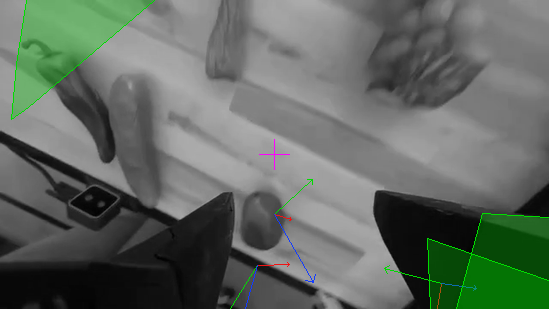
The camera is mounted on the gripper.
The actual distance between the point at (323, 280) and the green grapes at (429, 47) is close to 12 inches.
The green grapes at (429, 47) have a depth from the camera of 7 inches.
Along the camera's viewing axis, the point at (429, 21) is 7 inches out.
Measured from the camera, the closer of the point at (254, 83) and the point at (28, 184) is the point at (254, 83).
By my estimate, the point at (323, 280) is 15 inches from the camera.
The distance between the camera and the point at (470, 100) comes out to 10 inches.
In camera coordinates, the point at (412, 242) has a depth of 3 inches.
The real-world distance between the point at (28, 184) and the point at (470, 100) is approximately 23 inches.
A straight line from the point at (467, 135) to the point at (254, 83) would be 8 inches long.
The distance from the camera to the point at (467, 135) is 10 inches.
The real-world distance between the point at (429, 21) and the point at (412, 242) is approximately 6 inches.
